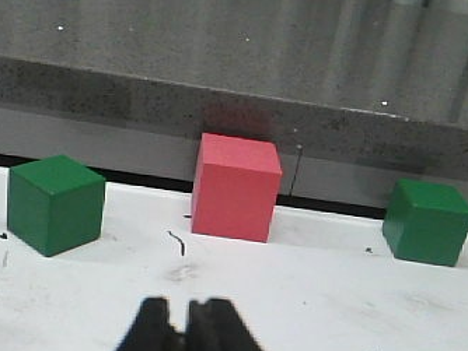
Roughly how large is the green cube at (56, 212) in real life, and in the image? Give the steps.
True size ≈ 6.9 cm
Edges: (56, 157), (56, 253)
Apparent size = 253 − 157 = 96 px
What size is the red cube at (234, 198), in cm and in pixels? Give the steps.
True size ≈ 7.8 cm
Edges: (229, 236), (243, 139)
Apparent size = √((243 − 229)² + (236 − 139)²) = 98 px
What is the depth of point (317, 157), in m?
0.572
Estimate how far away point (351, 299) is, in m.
0.473
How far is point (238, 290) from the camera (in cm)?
46.1
